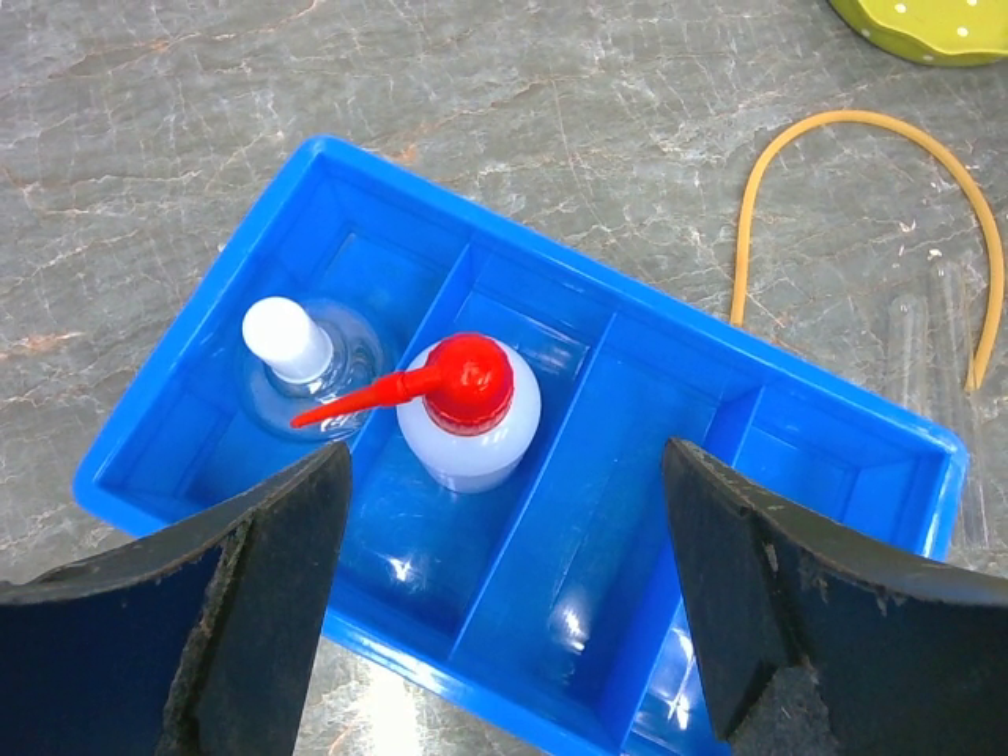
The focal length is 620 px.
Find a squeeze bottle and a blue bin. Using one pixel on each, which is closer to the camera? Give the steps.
Squeeze bottle: at (466, 402), depth ≈ 20.8 cm
Blue bin: at (523, 599), depth ≈ 32.6 cm
Compare the depths: 20.8 < 32.6
Closer to the camera: squeeze bottle
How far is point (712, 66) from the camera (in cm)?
42.8
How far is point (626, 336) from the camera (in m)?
0.32
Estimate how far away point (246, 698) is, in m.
0.09
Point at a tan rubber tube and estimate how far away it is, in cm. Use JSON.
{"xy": [835, 117], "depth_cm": 42.1}
